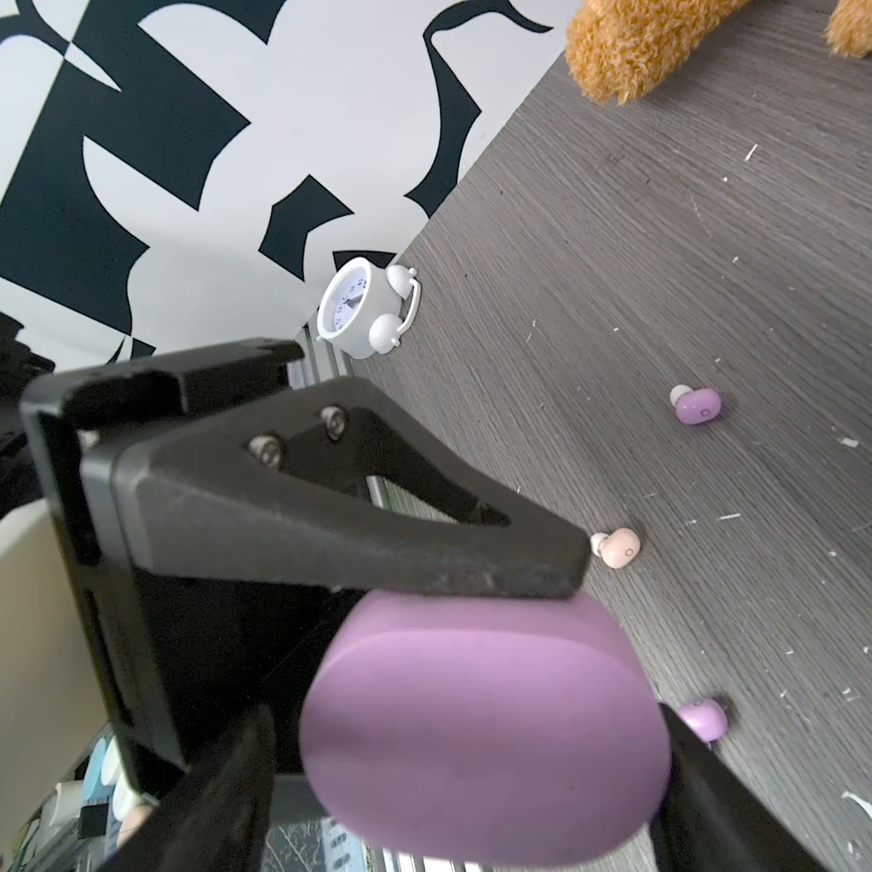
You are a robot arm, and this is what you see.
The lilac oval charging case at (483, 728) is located 0.02 m from the end effector's fingertips.
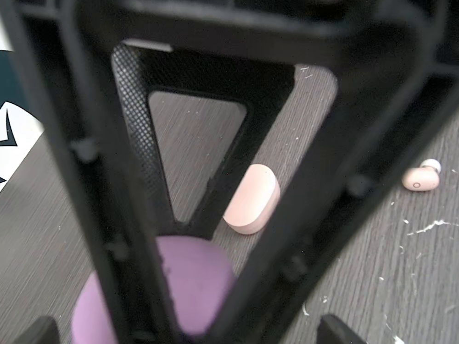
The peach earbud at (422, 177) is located 0.22 m from the end effector's fingertips.
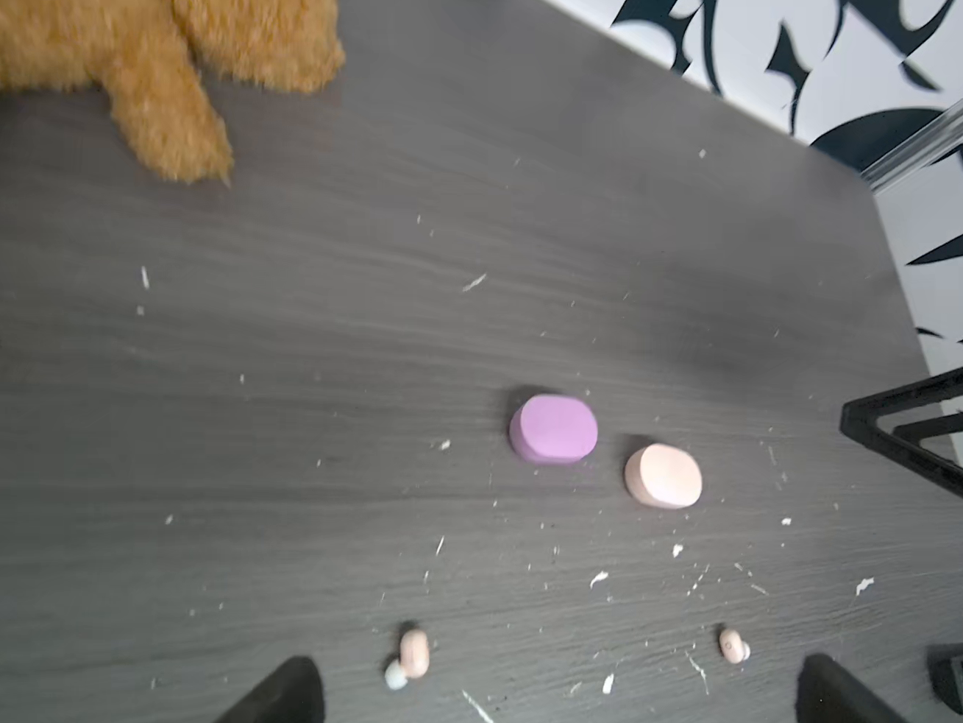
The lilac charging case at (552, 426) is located 0.24 m from the end effector's fingertips.
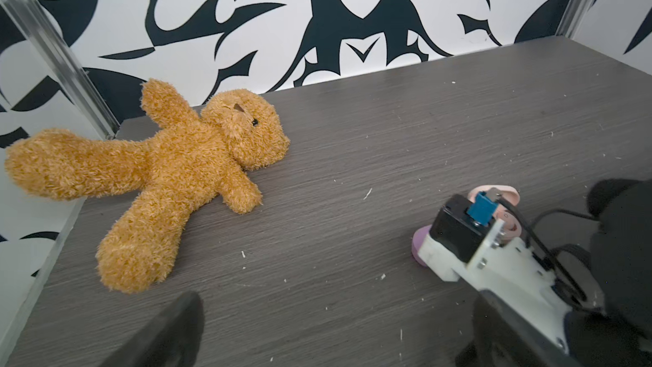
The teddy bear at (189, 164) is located 0.35 m from the end effector's fingertips.
